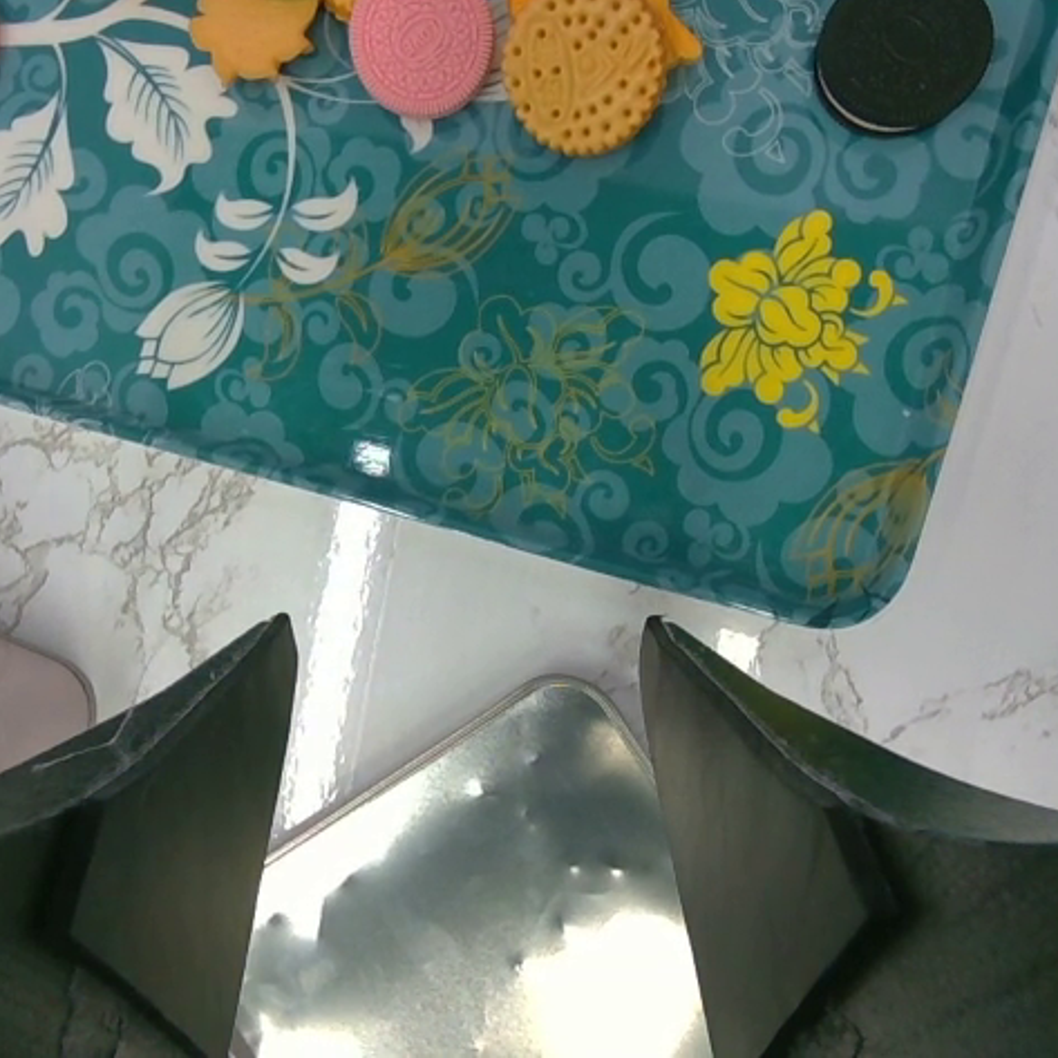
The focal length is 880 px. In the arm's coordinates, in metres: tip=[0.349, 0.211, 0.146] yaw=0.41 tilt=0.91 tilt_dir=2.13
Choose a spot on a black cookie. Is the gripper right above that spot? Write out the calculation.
Black cookie: at (904, 50)
Going straight down, the gripper lands at: (542, 599)
Gap right in the image ≈ 0.106 m
Gap up in the image ≈ 0.157 m
Image right, in the arm's axes = (cos(yaw), sin(yaw)) = (cos(0.41), sin(0.41)) = (0.917, 0.399)
Image up, in the arm's axes = (-sin(yaw), cos(yaw)) = (-0.399, 0.917)
Move = gap right * image right + gap up * image up = 0.106 * (0.917, 0.399) + 0.157 * (-0.399, 0.917) = (0.035, 0.186) m
Target = tip + move = (0.349, 0.211) + (0.035, 0.186) = (0.384, 0.397) m
Length of the move = sqrt(0.035^2 + 0.186^2) = 0.189 m
Lined up (within 0.02 m)? 0.189 >= 0.02, so no
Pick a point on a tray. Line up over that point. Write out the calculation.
Tray: at (437, 320)
Going straight down, the gripper lands at: (542, 599)
Gap right in the image ≈ -0.032 m
Gap up in the image ≈ 0.089 m
Image right, in the arm's axes = (cos(yaw), sin(yaw)) = (cos(0.41), sin(0.41)) = (0.917, 0.399)
Image up, in the arm's axes = (-sin(yaw), cos(yaw)) = (-0.399, 0.917)
Move = gap right * image right + gap up * image up = -0.032 * (0.917, 0.399) + 0.089 * (-0.399, 0.917) = (-0.065, 0.069) m
Target = tip + move = (0.349, 0.211) + (-0.065, 0.069) = (0.284, 0.280) m
Length of the move = sqrt((-0.065)^2 + 0.069^2) = 0.095 m
Lined up before the move (within 0.02 m)? 0.095 >= 0.02, so no
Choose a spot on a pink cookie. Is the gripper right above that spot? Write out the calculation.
Pink cookie: at (421, 39)
Going straight down, the gripper lands at: (542, 599)
Gap right in the image ≈ -0.033 m
Gap up in the image ≈ 0.170 m
Image right, in the arm's axes = (cos(yaw), sin(yaw)) = (cos(0.41), sin(0.41)) = (0.917, 0.399)
Image up, in the arm's axes = (-sin(yaw), cos(yaw)) = (-0.399, 0.917)
Move = gap right * image right + gap up * image up = -0.033 * (0.917, 0.399) + 0.170 * (-0.399, 0.917) = (-0.098, 0.143) m
Target = tip + move = (0.349, 0.211) + (-0.098, 0.143) = (0.251, 0.354) m
Length of the move = sqrt((-0.098)^2 + 0.143^2) = 0.173 m
Lined up (within 0.02 m)? 0.173 >= 0.02, so no
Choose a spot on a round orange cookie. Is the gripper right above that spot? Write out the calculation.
Round orange cookie: at (584, 57)
Going straight down, the gripper lands at: (542, 599)
Gap right in the image ≈ 0.017 m
Gap up in the image ≈ 0.157 m
Image right, in the arm's axes = (cos(yaw), sin(yaw)) = (cos(0.41), sin(0.41)) = (0.917, 0.399)
Image up, in the arm's axes = (-sin(yaw), cos(yaw)) = (-0.399, 0.917)
Move = gap right * image right + gap up * image up = 0.017 * (0.917, 0.399) + 0.157 * (-0.399, 0.917) = (-0.047, 0.151) m
Target = tip + move = (0.349, 0.211) + (-0.047, 0.151) = (0.302, 0.362) m
Length of the move = sqrt((-0.047)^2 + 0.151^2) = 0.158 m
Lined up (within 0.02 m)? 0.158 >= 0.02, so no
